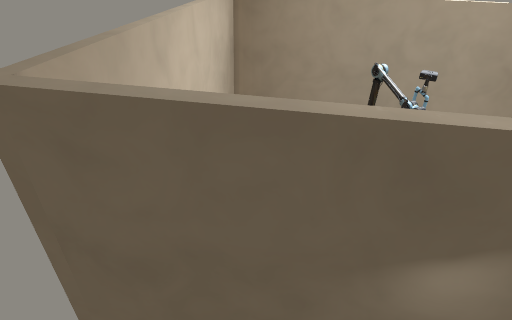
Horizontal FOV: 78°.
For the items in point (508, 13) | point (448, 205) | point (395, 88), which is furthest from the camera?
point (508, 13)

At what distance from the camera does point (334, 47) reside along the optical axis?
380.7cm

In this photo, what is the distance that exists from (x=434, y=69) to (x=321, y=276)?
360.3cm

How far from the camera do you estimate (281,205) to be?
3.156 feet

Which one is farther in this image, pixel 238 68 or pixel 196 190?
pixel 238 68

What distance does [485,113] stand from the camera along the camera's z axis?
395.7 cm

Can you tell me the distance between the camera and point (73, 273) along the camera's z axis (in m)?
1.331

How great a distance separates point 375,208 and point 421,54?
11.490ft

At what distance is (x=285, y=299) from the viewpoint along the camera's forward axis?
120.9 cm

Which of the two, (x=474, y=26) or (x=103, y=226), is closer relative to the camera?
(x=103, y=226)

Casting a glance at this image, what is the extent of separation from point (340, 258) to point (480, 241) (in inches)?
16.02

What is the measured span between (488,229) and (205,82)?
2519 mm

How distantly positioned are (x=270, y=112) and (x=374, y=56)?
11.438 feet

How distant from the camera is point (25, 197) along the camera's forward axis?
3.668 ft

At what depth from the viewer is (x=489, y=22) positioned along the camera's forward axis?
135.17 inches

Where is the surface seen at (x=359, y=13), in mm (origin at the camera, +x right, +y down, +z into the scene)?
(1177, -1665, 3573)

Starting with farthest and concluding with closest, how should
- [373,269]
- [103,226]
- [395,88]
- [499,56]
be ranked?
1. [499,56]
2. [395,88]
3. [103,226]
4. [373,269]

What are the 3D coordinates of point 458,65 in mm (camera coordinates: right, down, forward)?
(2389, -1115, 3708)

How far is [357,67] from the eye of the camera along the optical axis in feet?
12.765

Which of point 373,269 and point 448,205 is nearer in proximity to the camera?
point 448,205

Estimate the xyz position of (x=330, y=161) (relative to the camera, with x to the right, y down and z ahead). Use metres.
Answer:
(0.202, 0.004, 0.854)

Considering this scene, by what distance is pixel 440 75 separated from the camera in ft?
12.457

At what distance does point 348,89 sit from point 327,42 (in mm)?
661
